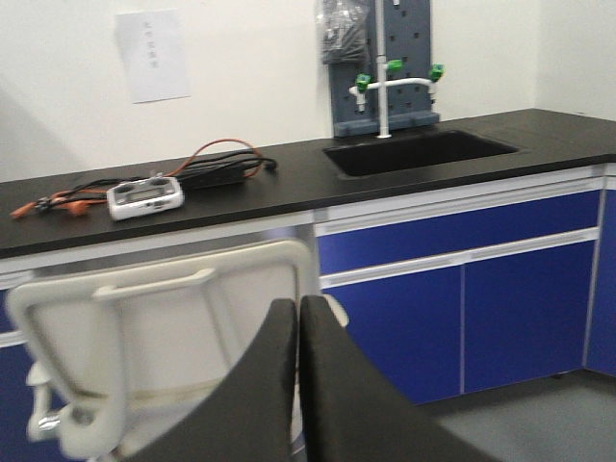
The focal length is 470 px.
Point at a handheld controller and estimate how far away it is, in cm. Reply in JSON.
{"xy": [144, 196], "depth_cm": 113.6}
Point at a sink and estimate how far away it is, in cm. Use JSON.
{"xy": [418, 152], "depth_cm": 164.2}
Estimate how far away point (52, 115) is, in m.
1.63
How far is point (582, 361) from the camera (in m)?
1.44
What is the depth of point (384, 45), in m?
1.71
